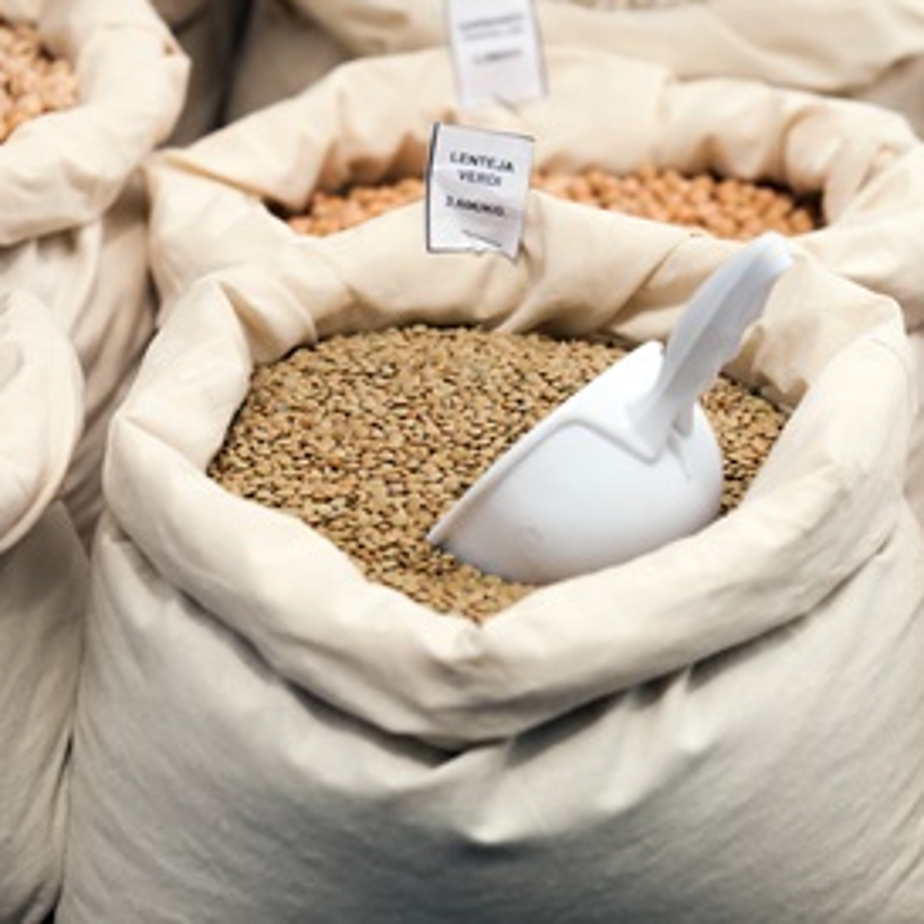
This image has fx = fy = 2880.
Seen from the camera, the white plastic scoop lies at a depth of 1.31 m.
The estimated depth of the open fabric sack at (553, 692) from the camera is 1.21 m.
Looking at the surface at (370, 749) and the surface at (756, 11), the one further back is the surface at (756, 11).
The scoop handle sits 1.26 m from the camera.
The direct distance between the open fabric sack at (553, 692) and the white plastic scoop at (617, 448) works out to 0.14 m.
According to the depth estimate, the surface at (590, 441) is 1.31 m from the camera.
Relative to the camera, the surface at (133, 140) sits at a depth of 1.56 m.
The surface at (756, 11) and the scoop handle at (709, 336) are 0.52 m apart.
